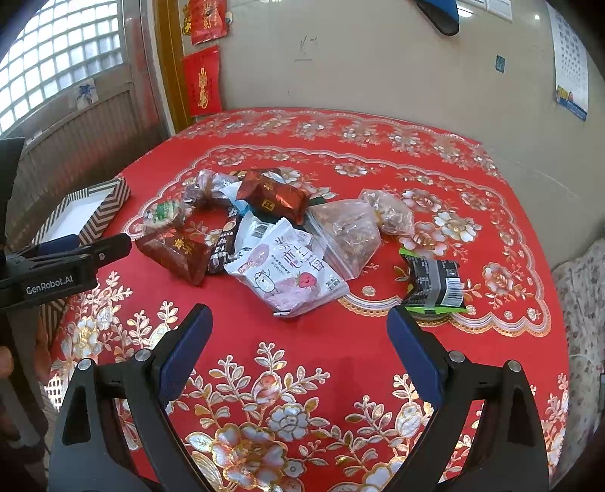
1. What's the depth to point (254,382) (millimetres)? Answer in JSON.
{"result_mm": 144}
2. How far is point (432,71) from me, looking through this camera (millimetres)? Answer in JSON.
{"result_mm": 410}
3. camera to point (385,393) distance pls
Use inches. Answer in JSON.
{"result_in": 5.2}
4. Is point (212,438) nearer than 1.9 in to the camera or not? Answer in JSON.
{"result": false}
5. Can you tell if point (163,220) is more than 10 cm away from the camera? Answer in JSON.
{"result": true}
